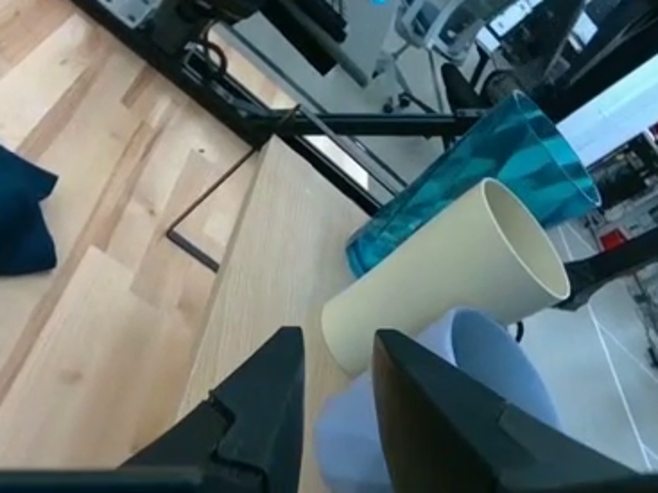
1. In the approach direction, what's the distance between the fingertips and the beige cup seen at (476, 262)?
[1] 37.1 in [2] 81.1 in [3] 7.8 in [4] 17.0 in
3
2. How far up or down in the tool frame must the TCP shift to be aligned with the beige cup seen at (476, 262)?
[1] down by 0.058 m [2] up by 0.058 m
1
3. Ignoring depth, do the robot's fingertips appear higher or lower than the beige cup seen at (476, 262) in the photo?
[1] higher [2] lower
2
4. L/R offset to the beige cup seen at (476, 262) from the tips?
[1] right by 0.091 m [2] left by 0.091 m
1
